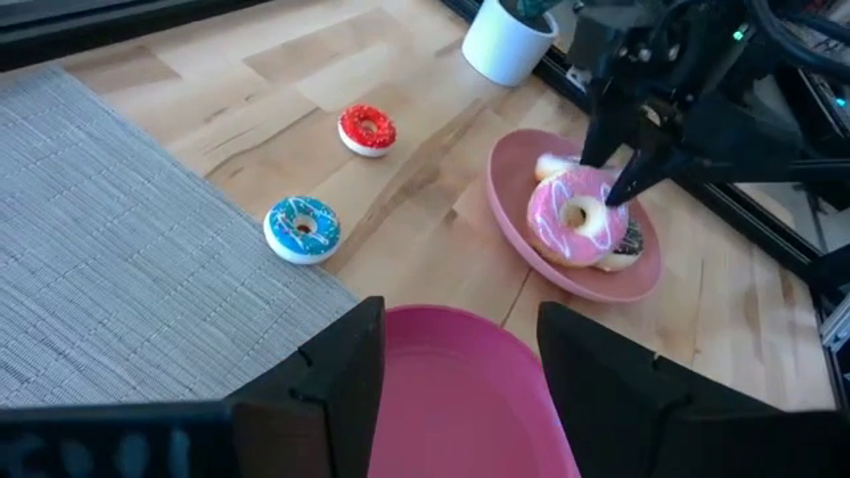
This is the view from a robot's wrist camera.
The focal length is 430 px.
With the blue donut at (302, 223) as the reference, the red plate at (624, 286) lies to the right in the picture.
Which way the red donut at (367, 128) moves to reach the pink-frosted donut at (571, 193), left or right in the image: right.
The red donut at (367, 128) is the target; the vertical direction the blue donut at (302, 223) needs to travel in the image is up.
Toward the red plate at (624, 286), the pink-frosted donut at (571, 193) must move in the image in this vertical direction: down.
